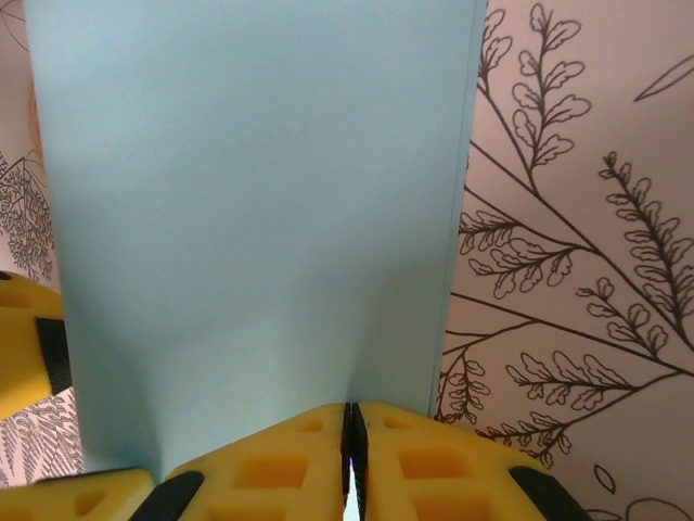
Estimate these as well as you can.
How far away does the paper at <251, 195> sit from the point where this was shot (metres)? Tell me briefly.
Looks like 0.088 m.

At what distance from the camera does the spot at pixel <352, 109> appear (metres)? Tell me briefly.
Roughly 0.076 m.

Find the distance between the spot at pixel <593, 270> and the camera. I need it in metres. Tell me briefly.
I'd estimate 0.064 m.

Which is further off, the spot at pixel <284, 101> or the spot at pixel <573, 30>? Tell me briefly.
The spot at pixel <284, 101>, by depth.

